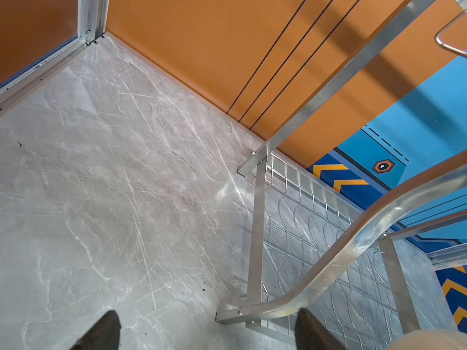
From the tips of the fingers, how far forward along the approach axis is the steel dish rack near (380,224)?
Roughly 7.9 centimeters ahead of the tips.

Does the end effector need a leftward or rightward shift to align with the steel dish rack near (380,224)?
That's right.

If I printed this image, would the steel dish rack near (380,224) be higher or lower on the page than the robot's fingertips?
In the image, the steel dish rack near (380,224) appears higher than the robot's fingertips.

